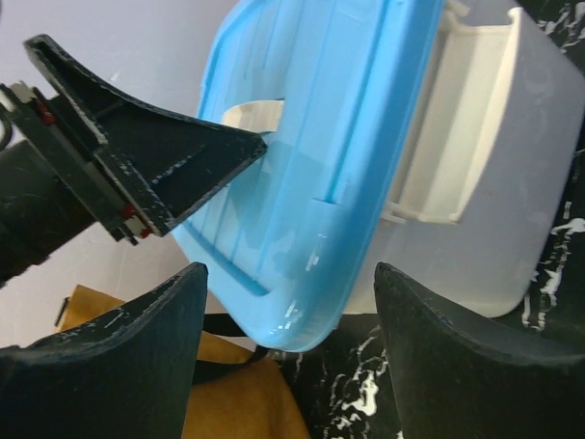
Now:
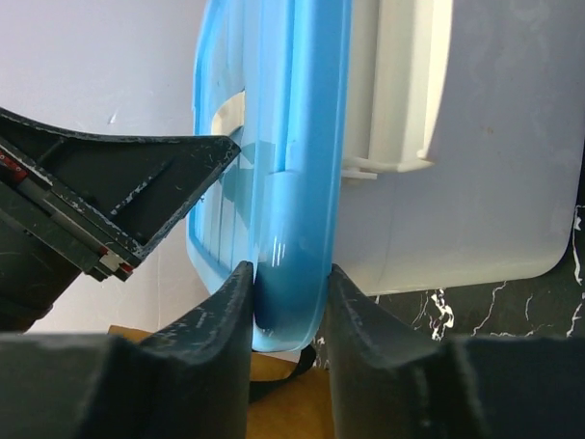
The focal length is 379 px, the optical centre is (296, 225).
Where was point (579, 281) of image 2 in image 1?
[526, 323]
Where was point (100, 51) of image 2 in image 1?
[117, 6]
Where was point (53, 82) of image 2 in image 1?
[60, 24]
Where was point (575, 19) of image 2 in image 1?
[570, 110]
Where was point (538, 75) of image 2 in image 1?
[535, 150]
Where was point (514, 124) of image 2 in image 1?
[509, 186]
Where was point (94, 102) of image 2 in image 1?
[100, 56]
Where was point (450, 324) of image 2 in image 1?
hidden
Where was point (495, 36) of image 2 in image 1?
[512, 111]
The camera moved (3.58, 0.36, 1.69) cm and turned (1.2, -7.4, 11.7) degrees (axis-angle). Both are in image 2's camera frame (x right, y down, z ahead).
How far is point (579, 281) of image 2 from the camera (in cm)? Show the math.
Match in image 1: (526, 323)
Lens distortion: small
Without the rotation = (526, 323) rotated by (-1.2, 7.4, -11.7) degrees = (618, 282)
Parallax in x = 618 - 579 = 39 px
Pixels from centre = 618 - 296 = 322 px
Depth = (focal length × move right - pixels from centre × move ahead) / parallax = (379 × 3.58 - 322 × 1.69) / 39 = (1356.82 - 544.18) / 39 = 812.64 / 39 = 20.8 cm
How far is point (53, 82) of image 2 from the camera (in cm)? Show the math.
Match in image 1: (60, 24)
Lens distortion: small
Without the rotation = (60, 24) rotated by (-1.2, 7.4, -11.7) degrees = (94, 91)
Parallax in x = 94 - 53 = 41 px
Pixels from centre = 94 - 296 = -202 px
Depth = (focal length × move right - pixels from centre × move ahead) / parallax = (379 × 3.58 - (-202) × 1.69) / 41 = (1356.82 - (-341.38)) / 41 = 1698.2 / 41 = 41.4 cm
